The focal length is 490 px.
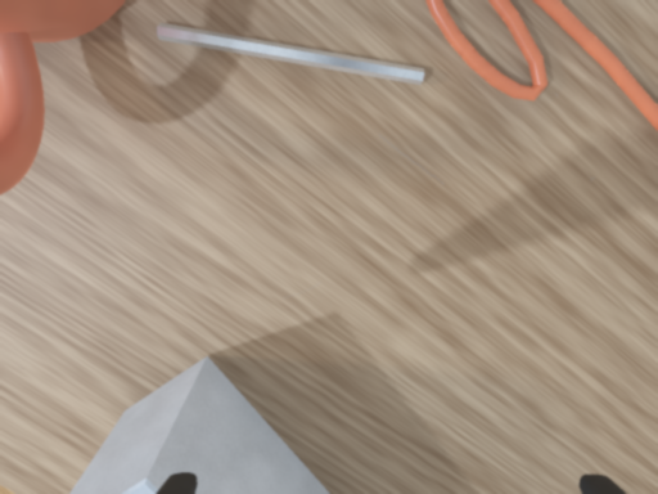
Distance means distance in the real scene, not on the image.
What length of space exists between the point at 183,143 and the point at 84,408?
0.106 meters

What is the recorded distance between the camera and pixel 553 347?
0.549ft

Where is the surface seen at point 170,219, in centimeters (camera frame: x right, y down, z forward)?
(-5.1, -0.9, 15.7)

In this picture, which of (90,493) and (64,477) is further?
(64,477)

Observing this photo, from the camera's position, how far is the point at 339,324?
167 millimetres

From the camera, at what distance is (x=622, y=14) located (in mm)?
135

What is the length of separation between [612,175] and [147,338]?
0.523 ft

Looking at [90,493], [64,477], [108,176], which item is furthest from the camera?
[64,477]

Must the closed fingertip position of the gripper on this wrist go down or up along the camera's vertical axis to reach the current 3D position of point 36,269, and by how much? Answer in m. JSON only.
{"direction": "up", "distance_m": 0.041}

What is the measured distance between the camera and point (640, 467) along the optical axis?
7.16 inches

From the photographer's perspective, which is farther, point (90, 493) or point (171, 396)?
point (171, 396)

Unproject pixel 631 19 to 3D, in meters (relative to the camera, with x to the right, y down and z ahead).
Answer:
(0.083, -0.062, 0.135)

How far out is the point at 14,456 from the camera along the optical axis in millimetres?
188

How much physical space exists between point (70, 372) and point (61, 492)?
0.182ft

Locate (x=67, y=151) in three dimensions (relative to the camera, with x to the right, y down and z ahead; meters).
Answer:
(-0.080, -0.029, 0.151)

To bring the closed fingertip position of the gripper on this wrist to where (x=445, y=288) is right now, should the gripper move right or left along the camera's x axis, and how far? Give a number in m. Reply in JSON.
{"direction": "right", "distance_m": 0.026}

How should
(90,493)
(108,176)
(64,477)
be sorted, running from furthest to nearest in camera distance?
(64,477), (108,176), (90,493)

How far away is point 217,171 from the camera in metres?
0.152

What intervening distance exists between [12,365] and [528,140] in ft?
0.622

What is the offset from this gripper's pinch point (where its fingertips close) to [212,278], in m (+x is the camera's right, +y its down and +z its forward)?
(-0.051, -0.038, 0.061)

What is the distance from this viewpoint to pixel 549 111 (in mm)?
144

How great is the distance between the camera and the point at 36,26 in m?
0.120

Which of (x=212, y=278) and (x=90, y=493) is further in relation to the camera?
(x=212, y=278)

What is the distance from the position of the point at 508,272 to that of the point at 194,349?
0.358 feet

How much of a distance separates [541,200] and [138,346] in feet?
0.467

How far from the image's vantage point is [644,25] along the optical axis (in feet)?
0.445

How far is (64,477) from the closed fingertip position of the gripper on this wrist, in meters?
0.150
